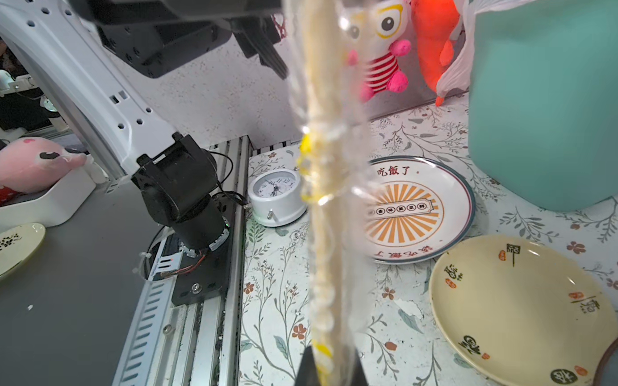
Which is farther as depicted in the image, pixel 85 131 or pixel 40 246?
pixel 85 131

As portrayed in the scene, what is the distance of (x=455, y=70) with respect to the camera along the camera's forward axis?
370 mm

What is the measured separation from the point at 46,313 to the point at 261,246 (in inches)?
12.02

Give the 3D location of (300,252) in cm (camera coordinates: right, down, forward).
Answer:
(-0.9, 7.5, 40.6)

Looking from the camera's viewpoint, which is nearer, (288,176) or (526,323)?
(526,323)

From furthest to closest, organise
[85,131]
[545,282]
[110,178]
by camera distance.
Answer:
[110,178], [85,131], [545,282]

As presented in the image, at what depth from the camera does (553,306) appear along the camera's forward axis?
0.267m

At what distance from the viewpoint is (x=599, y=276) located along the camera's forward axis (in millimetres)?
279

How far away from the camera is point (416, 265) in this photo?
0.343 m

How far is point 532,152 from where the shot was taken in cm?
32.9

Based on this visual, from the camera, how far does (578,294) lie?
0.865 ft

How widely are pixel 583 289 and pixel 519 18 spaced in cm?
24.9

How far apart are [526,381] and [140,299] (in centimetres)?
44.1

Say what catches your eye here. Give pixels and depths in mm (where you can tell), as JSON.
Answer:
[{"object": "cream plate", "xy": [522, 313], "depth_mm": 272}, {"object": "packaging", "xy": [326, 165]}, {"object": "disposable chopsticks", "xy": [323, 258]}]

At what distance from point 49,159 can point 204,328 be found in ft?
1.500

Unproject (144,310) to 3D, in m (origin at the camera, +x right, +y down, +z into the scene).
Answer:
(-0.208, 0.140, 0.400)

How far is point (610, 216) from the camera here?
1.062ft

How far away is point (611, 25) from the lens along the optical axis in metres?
0.218
